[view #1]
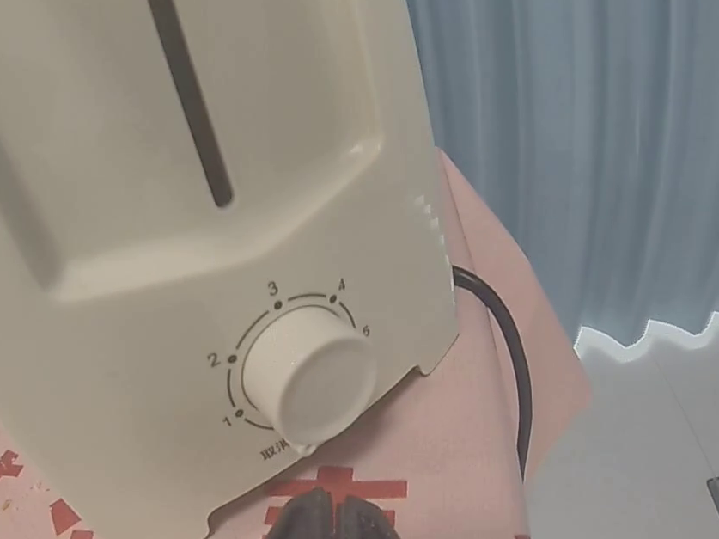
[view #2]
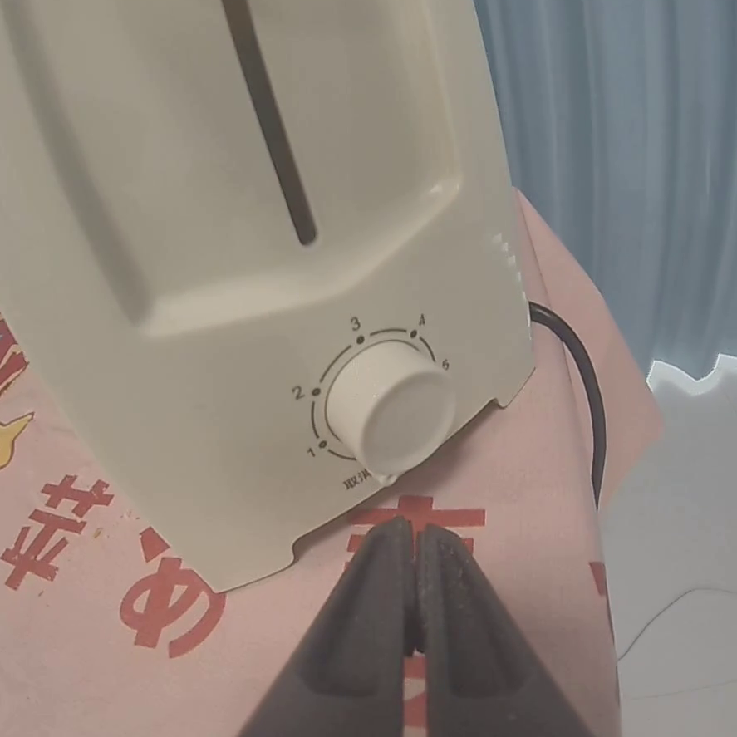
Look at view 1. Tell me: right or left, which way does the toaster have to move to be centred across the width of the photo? right
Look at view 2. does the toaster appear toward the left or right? left
